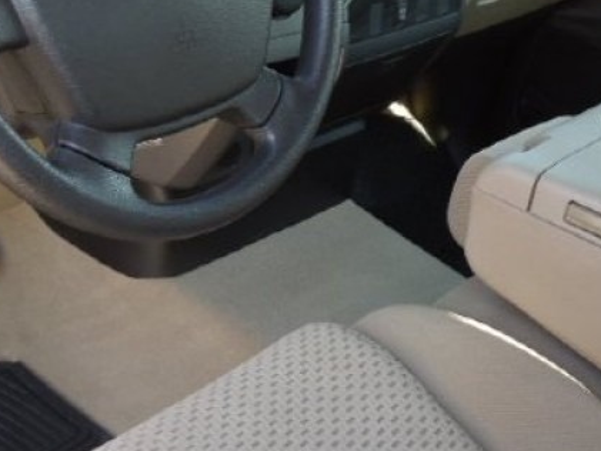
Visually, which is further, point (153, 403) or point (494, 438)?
point (153, 403)

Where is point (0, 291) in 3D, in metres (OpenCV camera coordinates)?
(-0.55, 0.12, 2.20)

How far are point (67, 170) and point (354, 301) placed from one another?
127 cm

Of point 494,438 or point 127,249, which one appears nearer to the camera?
point 494,438

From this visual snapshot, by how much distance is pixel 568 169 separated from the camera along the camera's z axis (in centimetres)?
140

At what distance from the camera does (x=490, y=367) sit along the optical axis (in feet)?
4.06

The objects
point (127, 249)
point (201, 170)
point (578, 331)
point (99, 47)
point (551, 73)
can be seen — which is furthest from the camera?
point (551, 73)

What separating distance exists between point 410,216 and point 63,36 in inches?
62.2

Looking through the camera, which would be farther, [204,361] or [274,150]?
[204,361]

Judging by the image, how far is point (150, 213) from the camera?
1158mm

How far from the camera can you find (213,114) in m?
1.29

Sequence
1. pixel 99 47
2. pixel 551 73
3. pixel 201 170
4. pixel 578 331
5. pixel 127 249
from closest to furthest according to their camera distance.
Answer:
pixel 99 47, pixel 578 331, pixel 201 170, pixel 127 249, pixel 551 73

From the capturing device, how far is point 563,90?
2764 mm

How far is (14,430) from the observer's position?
6.40 ft

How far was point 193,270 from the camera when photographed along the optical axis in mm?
2341

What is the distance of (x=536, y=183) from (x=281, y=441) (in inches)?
18.9

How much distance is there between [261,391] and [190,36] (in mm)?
368

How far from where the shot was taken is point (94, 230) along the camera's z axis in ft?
3.72

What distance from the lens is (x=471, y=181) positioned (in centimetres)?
147

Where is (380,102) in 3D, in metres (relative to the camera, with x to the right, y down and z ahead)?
(0.17, -0.26, 2.47)

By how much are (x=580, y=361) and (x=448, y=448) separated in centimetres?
30

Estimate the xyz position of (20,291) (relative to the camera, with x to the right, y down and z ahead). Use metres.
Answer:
(-0.52, 0.12, 2.22)

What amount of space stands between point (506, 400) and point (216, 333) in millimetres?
1064
